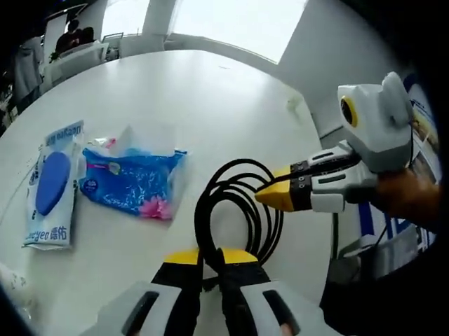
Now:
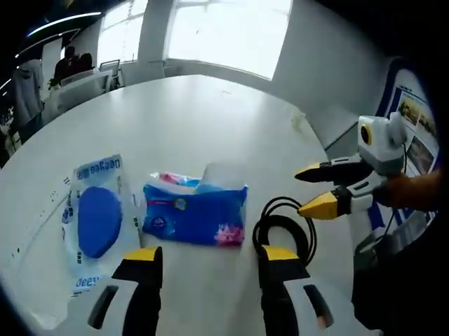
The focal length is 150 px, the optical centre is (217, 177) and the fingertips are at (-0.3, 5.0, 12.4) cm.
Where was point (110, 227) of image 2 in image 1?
[57, 188]
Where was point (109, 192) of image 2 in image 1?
[65, 157]
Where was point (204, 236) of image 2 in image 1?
[130, 204]
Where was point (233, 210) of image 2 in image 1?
[161, 178]
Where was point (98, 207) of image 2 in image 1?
[54, 170]
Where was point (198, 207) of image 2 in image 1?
[127, 172]
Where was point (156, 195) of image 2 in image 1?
[94, 158]
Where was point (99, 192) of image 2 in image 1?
[58, 156]
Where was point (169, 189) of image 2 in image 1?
[99, 152]
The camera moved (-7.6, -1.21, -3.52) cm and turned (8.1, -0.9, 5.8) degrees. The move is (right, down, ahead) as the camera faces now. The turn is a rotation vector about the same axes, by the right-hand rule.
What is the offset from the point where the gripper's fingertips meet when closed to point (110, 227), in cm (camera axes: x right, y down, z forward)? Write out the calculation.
Match in image 1: (57, 188)
Lens distortion: too large to triangulate
Depth by eye ≈ 14.5 cm
Right of the camera ≈ -13.5 cm
Down from the camera ≈ 6.3 cm
From the fingertips = (right, down, depth) - fingertips = (-13.5, 6.3, 14.5) - (-0.3, 5.0, 12.4) = (-13.2, 1.3, 2.1) cm
Between the fingers? no
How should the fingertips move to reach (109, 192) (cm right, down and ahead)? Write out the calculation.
Match in image 1: (65, 157)
Lens distortion: too large to triangulate
Depth by eye ≈ 17.5 cm
Right of the camera ≈ -15.8 cm
Down from the camera ≈ 2.2 cm
From the fingertips = (right, down, depth) - fingertips = (-15.8, 2.2, 17.5) - (-0.3, 5.0, 12.4) = (-15.5, -2.8, 5.1) cm
Between the fingers? no
